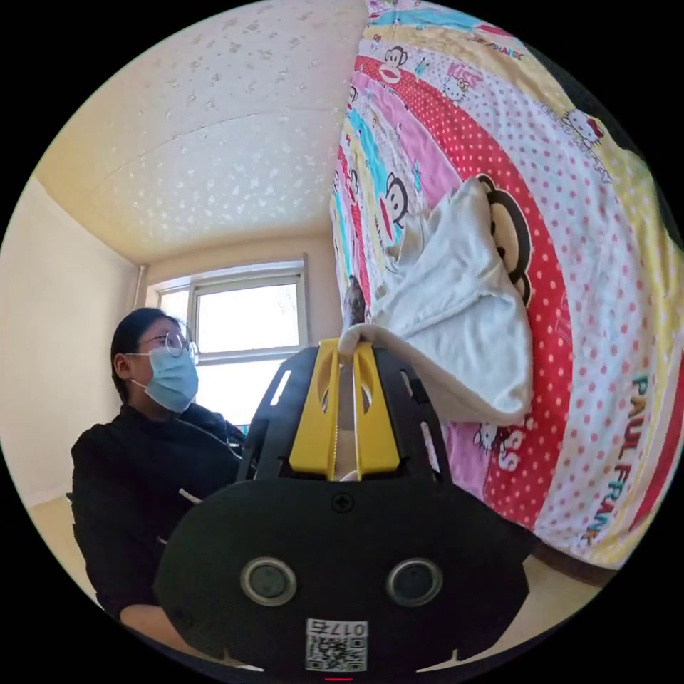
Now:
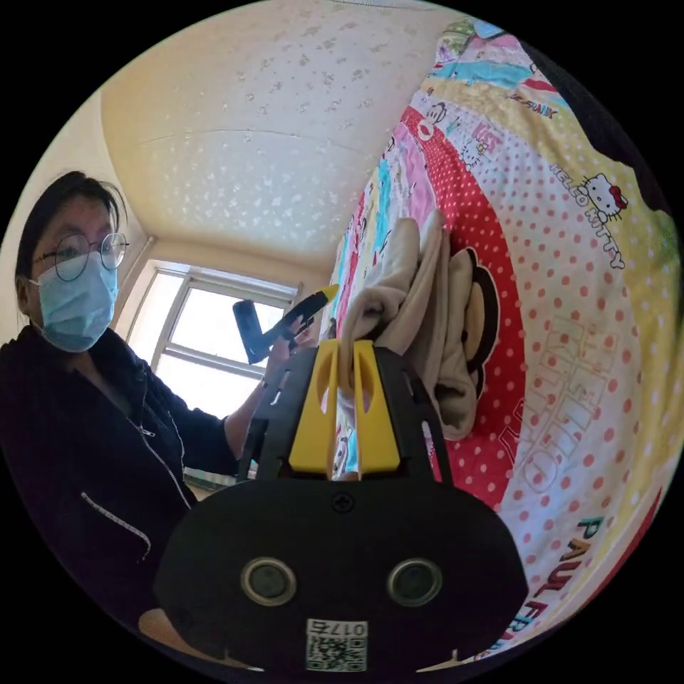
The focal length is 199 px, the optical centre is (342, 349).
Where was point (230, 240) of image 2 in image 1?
[220, 237]
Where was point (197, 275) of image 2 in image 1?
[200, 282]
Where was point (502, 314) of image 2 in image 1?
[530, 227]
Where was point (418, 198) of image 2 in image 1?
[411, 137]
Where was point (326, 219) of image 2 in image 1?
[310, 183]
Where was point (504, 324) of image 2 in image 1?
[534, 235]
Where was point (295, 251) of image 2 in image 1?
[288, 225]
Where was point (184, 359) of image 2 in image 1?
[217, 363]
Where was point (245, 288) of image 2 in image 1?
[251, 276]
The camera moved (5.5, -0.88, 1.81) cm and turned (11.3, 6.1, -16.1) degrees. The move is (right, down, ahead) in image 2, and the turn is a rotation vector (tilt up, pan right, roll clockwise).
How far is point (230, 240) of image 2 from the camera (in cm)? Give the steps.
In image 1: (220, 237)
Lens distortion: too large to triangulate
Depth ~ 147.7 cm
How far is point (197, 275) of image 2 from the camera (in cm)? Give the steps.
In image 1: (200, 282)
Lens distortion: too large to triangulate
Depth ~ 159.8 cm
